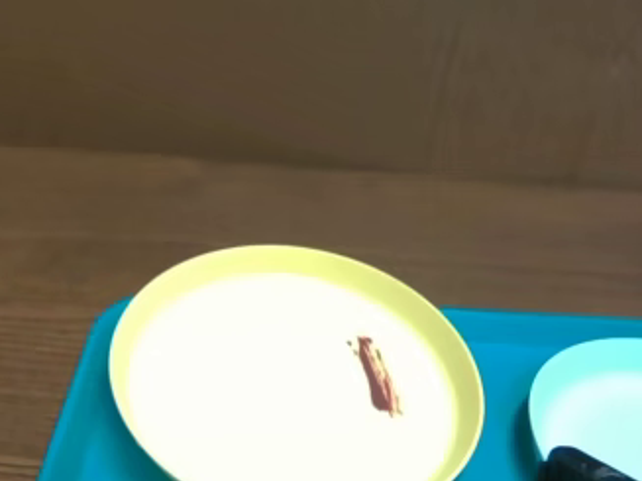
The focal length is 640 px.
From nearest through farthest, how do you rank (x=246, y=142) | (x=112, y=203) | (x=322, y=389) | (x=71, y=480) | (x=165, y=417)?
(x=71, y=480) < (x=165, y=417) < (x=322, y=389) < (x=112, y=203) < (x=246, y=142)

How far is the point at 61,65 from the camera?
55.2 cm

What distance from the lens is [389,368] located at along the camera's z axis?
0.35 m

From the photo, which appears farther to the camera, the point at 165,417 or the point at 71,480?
the point at 165,417

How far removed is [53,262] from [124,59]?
22.1 cm

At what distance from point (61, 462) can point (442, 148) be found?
0.46m

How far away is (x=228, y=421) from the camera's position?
309 mm

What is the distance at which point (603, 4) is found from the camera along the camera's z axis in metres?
0.56

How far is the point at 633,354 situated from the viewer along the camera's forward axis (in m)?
0.38

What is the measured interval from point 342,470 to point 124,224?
267 mm

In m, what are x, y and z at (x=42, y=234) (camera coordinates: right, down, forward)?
(-0.206, -0.005, 0.446)

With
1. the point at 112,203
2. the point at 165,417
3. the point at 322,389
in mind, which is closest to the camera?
the point at 165,417

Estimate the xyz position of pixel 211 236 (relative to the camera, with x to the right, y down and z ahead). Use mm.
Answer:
(-84, -3, 474)

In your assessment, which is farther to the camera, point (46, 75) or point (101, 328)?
point (46, 75)

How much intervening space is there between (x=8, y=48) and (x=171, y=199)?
212mm

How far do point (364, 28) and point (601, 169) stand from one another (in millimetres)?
270

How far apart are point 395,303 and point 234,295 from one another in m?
0.09

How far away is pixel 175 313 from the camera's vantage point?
1.145ft

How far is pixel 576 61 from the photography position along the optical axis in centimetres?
58.1

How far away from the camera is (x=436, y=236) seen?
0.52 meters

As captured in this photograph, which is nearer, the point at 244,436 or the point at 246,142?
the point at 244,436

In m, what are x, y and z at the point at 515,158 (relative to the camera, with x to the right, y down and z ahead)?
(0.178, -0.077, 0.628)

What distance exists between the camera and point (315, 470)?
29.2 centimetres
